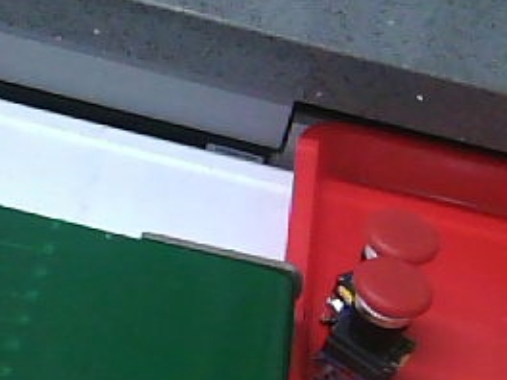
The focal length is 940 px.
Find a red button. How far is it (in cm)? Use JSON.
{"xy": [400, 235], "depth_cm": 46.5}
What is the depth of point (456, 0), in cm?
61.5
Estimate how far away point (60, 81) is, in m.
0.60
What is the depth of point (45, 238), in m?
0.43
